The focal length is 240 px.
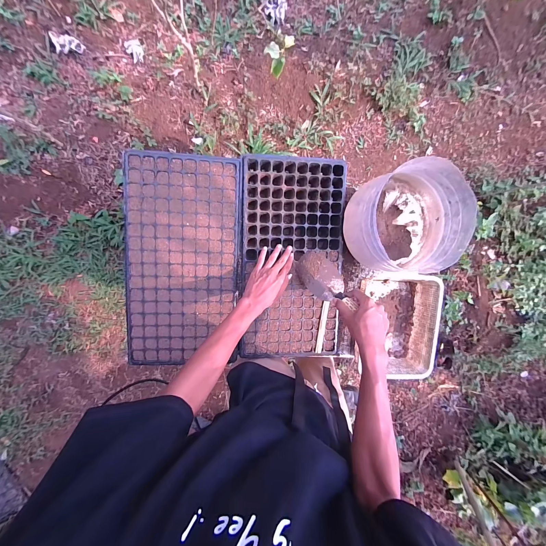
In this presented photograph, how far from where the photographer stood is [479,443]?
5.485ft

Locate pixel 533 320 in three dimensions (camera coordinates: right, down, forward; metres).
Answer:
(1.615, 0.294, 1.508)

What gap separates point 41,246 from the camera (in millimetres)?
1241

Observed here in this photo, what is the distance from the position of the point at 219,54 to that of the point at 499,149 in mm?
1804

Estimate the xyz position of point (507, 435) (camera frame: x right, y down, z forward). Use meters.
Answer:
(1.507, 1.047, 1.564)

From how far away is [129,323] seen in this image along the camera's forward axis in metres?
0.610

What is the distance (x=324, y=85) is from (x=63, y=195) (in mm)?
1427

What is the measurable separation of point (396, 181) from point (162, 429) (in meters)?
0.728

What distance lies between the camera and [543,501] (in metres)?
1.551

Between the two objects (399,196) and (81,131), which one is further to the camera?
(81,131)

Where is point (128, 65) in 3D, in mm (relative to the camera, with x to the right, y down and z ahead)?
(-742, -1063, 1247)

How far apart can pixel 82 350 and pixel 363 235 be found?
62.56 inches

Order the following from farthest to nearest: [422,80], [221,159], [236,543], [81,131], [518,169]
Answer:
1. [518,169]
2. [422,80]
3. [81,131]
4. [221,159]
5. [236,543]

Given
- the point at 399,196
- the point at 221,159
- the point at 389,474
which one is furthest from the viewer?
the point at 399,196

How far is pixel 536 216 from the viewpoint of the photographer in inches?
56.63

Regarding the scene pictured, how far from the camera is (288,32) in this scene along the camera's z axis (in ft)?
4.248

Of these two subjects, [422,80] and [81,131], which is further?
[422,80]

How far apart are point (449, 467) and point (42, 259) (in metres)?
2.734

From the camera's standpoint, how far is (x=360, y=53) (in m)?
1.285

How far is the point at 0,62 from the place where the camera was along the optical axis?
1170mm

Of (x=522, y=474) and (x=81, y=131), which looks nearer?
(x=81, y=131)

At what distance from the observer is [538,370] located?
5.748 feet

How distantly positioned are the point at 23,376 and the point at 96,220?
3.171 feet
